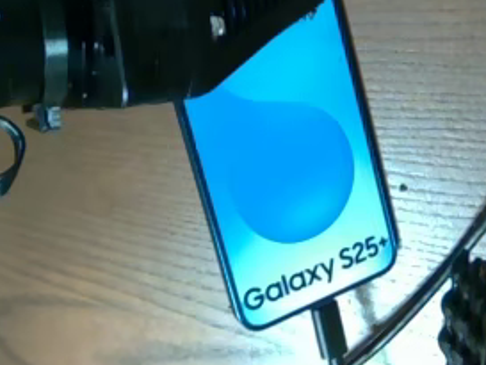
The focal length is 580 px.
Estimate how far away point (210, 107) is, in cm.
22.6
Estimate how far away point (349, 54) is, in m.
0.23
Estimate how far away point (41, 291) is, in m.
0.35
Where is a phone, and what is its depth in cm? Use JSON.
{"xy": [280, 143], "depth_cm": 23.0}
